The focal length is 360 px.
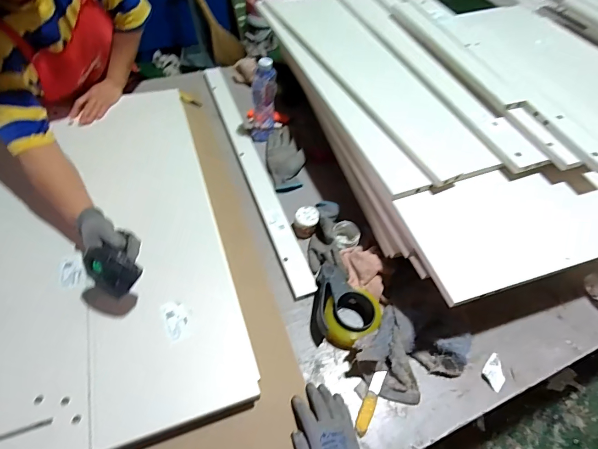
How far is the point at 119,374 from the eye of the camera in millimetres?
576

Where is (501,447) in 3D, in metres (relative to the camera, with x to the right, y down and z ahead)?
(0.710, 0.783, 1.255)

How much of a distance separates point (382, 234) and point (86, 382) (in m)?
0.592

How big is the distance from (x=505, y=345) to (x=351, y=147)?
0.512 metres

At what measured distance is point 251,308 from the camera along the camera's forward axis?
0.711 m

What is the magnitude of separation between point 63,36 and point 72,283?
527mm

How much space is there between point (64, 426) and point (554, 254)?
86.5 cm

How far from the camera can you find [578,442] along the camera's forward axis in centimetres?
125.9

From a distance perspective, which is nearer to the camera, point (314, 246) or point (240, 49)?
point (314, 246)

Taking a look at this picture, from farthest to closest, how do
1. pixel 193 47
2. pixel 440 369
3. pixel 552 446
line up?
pixel 193 47, pixel 552 446, pixel 440 369

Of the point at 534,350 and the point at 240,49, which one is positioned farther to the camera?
the point at 240,49

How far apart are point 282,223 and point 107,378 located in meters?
0.449

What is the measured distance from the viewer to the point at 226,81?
1.115 m

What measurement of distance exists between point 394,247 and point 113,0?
33.73 inches

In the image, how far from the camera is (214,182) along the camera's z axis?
0.861 metres

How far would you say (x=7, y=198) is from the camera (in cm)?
73.9

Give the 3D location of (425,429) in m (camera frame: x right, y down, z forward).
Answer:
(0.216, 0.352, 0.611)

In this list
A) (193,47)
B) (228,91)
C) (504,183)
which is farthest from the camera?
(193,47)

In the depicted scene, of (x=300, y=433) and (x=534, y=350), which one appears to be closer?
(x=300, y=433)

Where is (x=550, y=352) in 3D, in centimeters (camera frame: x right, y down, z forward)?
(50.0, 25.4, 70.8)

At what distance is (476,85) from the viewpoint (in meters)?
0.835

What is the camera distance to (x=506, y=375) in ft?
2.214

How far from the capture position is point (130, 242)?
0.677 metres
